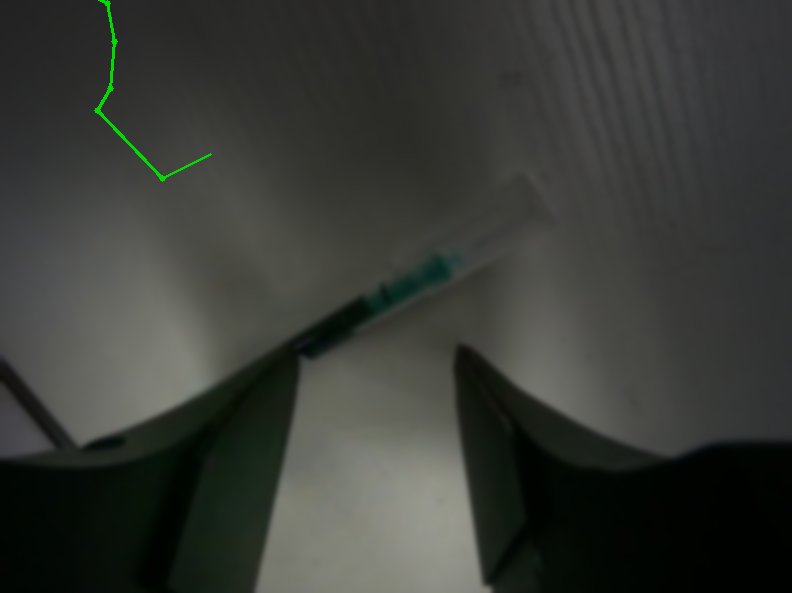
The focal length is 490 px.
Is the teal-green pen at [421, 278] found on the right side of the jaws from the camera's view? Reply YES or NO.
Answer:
YES
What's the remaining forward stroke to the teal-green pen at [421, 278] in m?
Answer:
The remaining forward travel before the fingers are even with the teal-green pen at [421, 278] is 0.013 meters.
